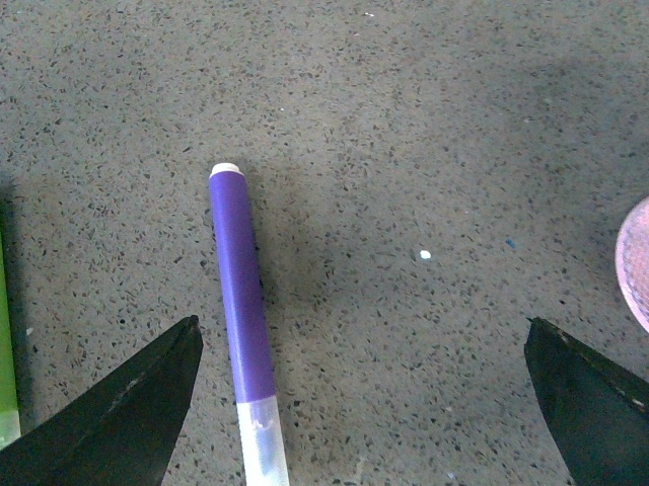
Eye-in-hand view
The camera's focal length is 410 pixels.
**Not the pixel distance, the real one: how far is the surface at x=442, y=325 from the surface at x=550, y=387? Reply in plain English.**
About 7.8cm.

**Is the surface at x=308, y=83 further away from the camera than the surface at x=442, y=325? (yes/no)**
Yes

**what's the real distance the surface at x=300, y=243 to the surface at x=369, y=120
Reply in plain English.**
It comes to 6.9cm.

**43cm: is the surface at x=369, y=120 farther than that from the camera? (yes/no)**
No

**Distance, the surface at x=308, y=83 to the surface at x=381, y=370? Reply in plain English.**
roughly 13.9cm

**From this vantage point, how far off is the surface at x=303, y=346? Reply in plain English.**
Looks like 16.6cm.

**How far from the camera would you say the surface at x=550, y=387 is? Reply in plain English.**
It's roughly 9.1cm from the lens.

